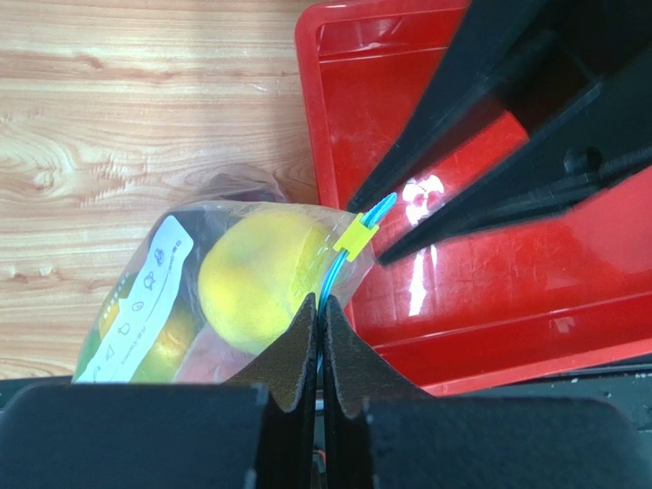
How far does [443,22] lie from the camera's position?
0.323 meters

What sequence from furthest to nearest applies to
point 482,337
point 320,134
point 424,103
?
1. point 482,337
2. point 320,134
3. point 424,103

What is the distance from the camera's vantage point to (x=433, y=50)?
0.378 m

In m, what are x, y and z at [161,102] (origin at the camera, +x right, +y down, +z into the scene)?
(-0.134, -0.115, 0.356)

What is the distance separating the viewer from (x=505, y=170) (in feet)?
0.438

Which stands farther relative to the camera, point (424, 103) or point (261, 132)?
point (261, 132)

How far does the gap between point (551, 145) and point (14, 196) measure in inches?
15.25

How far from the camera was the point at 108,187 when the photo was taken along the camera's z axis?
1.179 ft

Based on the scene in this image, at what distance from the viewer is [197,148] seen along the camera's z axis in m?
0.365

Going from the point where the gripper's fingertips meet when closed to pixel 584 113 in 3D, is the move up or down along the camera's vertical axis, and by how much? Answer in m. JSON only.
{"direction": "up", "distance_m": 0.054}

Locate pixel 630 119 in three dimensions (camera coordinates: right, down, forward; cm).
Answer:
(7.3, -3.0, 10.5)

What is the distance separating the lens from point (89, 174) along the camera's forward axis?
356mm

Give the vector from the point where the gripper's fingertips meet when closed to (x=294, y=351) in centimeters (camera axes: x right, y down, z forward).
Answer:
(-0.5, 0.3, -5.3)

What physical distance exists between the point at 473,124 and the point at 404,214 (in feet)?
0.765

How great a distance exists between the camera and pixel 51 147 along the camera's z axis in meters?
0.349

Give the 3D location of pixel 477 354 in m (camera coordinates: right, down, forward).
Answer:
(0.131, 0.095, 0.379)

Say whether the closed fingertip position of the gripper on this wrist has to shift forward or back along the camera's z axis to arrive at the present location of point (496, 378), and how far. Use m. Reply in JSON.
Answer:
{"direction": "forward", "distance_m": 0.196}

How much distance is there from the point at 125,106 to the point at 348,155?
186 mm

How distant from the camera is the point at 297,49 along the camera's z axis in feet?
0.957

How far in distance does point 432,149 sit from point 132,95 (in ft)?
0.948

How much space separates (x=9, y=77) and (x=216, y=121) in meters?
0.160

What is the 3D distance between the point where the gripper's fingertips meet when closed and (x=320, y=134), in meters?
0.178

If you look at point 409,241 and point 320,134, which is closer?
point 409,241

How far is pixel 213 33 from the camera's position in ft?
1.164

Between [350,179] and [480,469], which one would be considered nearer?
[480,469]

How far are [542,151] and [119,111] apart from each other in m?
0.332

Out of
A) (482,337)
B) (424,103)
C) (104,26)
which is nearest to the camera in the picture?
(424,103)
